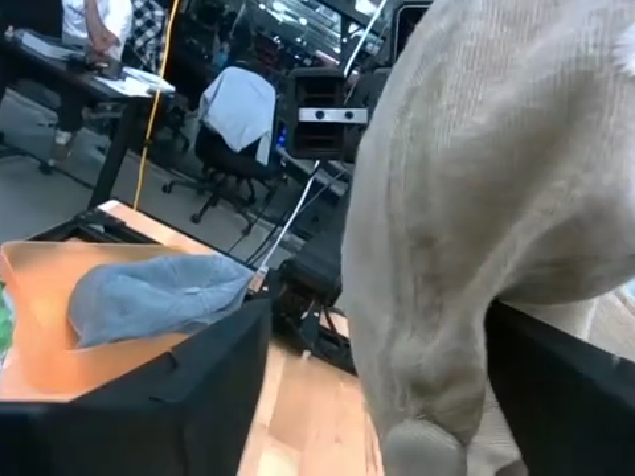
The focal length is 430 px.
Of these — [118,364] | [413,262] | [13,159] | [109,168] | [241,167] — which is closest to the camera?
[413,262]

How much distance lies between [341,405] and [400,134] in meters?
0.63

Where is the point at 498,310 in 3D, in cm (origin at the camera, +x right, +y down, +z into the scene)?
(4.0, 1.6, 9.3)

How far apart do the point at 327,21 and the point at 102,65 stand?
1842mm

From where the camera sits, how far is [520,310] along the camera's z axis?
0.313 ft

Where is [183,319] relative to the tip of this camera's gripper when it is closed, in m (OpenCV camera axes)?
(-0.162, 0.071, 0.372)

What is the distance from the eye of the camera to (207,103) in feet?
9.95

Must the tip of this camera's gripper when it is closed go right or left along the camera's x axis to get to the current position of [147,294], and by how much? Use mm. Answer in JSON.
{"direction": "left", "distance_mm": 196}

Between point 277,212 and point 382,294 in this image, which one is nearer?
point 382,294

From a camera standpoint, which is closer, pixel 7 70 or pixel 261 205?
pixel 7 70

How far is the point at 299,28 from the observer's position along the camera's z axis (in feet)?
10.76

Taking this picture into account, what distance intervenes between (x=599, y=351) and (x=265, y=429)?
0.53 m

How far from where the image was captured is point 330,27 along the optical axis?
327.0 centimetres

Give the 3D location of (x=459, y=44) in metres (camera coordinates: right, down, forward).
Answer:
(0.026, -0.035, 0.077)

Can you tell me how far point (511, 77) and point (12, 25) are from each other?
2364mm

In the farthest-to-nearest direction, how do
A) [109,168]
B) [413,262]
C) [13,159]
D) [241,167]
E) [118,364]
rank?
[241,167], [13,159], [109,168], [118,364], [413,262]

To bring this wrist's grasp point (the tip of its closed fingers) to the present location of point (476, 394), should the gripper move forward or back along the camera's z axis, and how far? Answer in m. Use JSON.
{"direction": "back", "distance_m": 0.026}

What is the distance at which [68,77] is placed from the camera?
5.710 feet

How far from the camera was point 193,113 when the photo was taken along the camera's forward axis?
10.863 ft

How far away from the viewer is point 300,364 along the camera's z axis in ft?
2.27

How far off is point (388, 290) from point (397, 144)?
30 millimetres

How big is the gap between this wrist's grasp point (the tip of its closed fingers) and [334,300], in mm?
586

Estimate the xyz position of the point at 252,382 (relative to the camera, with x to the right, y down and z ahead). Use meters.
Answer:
(-0.015, 0.033, 0.098)

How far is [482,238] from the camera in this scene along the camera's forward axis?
0.08 m

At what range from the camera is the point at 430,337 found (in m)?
0.08

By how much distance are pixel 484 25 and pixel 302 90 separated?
0.24 m
